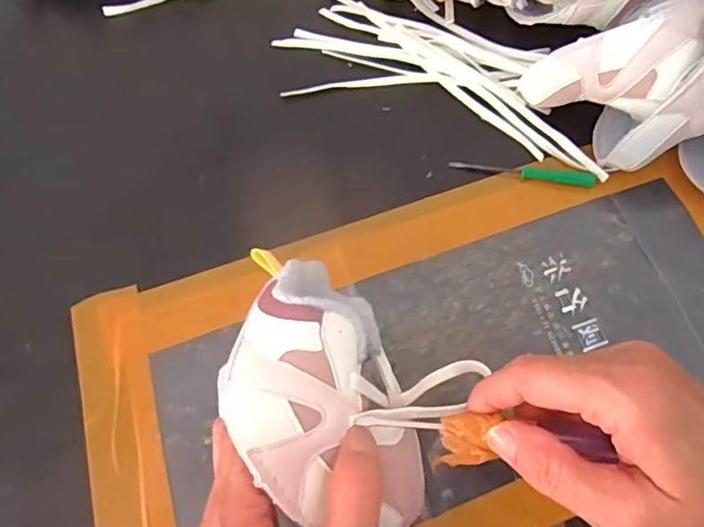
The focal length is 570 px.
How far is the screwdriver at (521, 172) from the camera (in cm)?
39.2
